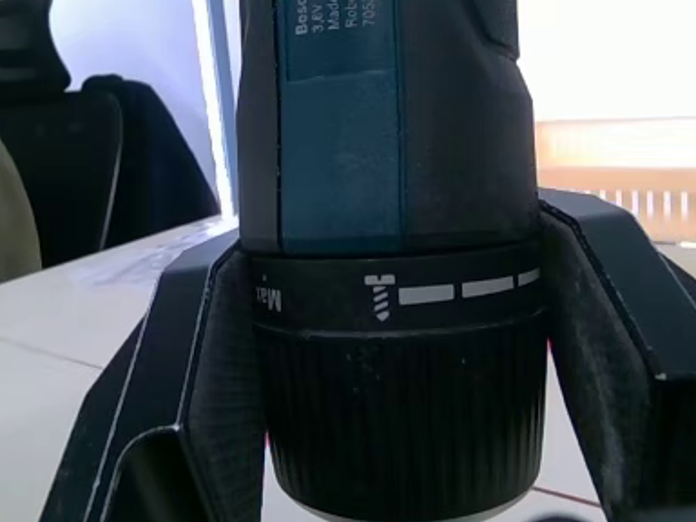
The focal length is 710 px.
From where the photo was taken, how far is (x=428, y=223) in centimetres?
8.0

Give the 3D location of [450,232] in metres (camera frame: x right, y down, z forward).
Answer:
(0.012, -0.003, 0.080)

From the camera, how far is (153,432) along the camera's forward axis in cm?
6.2

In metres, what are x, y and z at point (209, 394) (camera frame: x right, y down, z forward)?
(-0.013, 0.013, 0.068)

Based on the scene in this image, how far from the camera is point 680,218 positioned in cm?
54.8

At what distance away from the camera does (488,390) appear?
8.4 centimetres

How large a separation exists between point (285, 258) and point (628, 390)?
0.038m

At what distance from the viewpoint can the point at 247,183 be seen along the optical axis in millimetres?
87

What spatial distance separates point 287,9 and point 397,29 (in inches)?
0.51

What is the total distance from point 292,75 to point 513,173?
0.092 feet

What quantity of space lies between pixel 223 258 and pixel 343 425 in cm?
2.4

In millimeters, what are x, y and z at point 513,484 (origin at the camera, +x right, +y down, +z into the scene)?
(21, 28, 92)

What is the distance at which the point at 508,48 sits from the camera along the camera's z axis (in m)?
0.082

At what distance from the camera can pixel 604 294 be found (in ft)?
0.228

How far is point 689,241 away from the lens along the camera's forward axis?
551 millimetres

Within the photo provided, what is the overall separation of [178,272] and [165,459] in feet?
0.088

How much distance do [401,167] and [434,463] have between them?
0.114ft

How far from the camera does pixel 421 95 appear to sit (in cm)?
7.8
